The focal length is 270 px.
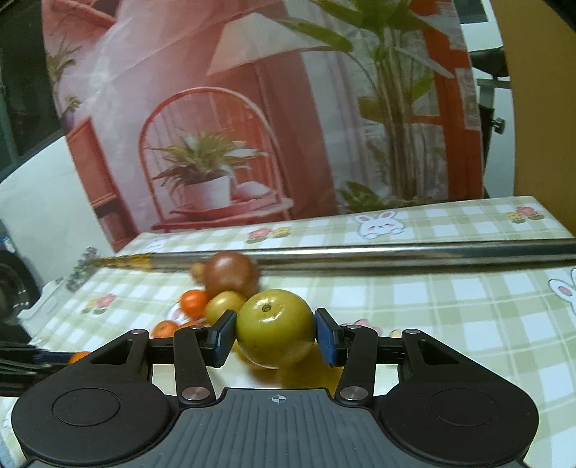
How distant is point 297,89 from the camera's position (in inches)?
19.97

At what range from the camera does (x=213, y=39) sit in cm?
46.5

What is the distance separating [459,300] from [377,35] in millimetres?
529

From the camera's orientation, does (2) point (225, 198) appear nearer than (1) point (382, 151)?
No

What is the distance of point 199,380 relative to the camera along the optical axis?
0.064 metres

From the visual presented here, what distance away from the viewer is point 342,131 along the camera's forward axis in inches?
21.27

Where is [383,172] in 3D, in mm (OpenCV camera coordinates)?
(244, -183, 564)

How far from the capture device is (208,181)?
681 mm

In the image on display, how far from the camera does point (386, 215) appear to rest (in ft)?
1.325

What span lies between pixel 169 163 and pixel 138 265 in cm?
34.4

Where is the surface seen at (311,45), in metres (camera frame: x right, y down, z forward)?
(0.075, -0.437, 0.443)

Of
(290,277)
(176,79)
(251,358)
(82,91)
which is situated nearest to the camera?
(251,358)

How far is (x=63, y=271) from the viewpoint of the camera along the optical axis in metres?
1.154

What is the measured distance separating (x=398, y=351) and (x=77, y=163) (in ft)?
3.425

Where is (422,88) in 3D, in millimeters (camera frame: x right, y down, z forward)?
(311, -347, 432)

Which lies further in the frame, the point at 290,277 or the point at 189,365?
the point at 290,277

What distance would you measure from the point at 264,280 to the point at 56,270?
4.797 ft

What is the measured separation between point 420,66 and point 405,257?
0.452 m

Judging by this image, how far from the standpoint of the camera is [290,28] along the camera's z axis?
1.404 feet

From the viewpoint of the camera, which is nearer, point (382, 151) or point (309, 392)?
point (309, 392)

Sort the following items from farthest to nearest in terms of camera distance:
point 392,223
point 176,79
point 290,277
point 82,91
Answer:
point 82,91, point 176,79, point 392,223, point 290,277

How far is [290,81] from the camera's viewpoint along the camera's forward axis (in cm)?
49.9

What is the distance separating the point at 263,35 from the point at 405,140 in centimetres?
38.9
